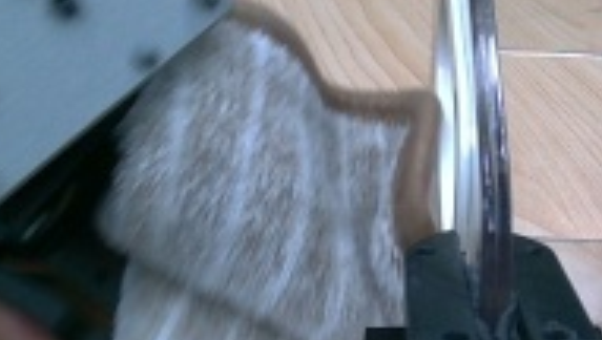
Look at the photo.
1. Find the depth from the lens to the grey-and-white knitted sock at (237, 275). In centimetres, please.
I'd say 14.7cm.
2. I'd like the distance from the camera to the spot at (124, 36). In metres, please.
Somewhere near 0.140m.
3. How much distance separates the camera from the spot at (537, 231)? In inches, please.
Somewhere near 10.5in.
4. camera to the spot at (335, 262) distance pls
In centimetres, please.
About 15.2cm from the camera.
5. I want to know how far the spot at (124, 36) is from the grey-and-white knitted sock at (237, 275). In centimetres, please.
5.2cm
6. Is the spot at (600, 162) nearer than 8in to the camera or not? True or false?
false
